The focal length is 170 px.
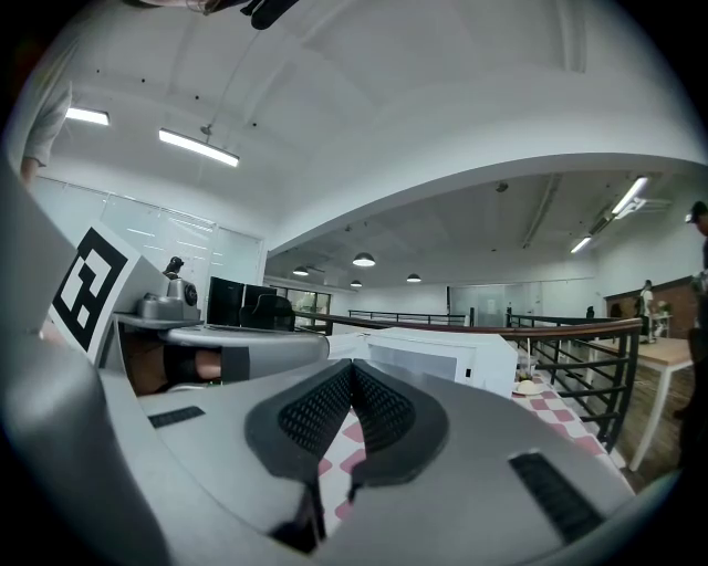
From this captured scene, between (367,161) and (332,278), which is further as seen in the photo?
(332,278)

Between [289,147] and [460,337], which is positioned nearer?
[460,337]

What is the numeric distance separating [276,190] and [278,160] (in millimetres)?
803

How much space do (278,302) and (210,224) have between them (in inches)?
102.04

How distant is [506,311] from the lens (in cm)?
431.4

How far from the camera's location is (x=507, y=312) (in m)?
4.29

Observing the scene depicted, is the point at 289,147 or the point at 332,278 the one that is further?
the point at 332,278

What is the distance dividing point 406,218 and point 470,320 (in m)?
4.11

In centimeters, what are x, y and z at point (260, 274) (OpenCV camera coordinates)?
(-191.3, -12.8, 310.5)

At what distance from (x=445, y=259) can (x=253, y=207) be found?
18.549 ft

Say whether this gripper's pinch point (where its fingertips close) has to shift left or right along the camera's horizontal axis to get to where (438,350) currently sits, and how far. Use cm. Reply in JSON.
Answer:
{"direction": "right", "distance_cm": 22.6}

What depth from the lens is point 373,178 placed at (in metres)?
1.66

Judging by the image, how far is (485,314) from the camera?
15.554 feet

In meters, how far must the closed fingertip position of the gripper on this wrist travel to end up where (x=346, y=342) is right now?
0.38

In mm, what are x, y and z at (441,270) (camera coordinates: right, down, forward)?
(2930, -364, 5263)

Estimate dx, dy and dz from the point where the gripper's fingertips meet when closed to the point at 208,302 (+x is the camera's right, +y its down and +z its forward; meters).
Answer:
(-1.149, 0.115, 0.955)

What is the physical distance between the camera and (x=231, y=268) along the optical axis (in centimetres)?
272.2

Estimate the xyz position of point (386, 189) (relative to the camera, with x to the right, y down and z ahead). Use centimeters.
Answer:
(30.7, -89.7, 149.9)

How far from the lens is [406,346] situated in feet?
1.48

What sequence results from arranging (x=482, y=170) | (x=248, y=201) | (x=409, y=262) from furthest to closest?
(x=409, y=262), (x=248, y=201), (x=482, y=170)

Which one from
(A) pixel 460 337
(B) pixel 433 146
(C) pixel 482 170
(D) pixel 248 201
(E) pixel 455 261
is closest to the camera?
(A) pixel 460 337

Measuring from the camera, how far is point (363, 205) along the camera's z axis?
166.1 cm

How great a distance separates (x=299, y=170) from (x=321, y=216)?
1.69 m

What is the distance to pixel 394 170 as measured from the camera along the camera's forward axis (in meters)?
1.49

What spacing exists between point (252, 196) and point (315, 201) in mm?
1751

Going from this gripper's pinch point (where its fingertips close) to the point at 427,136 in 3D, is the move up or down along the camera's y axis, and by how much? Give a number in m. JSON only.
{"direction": "up", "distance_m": 1.510}

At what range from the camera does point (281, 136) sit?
2.15m
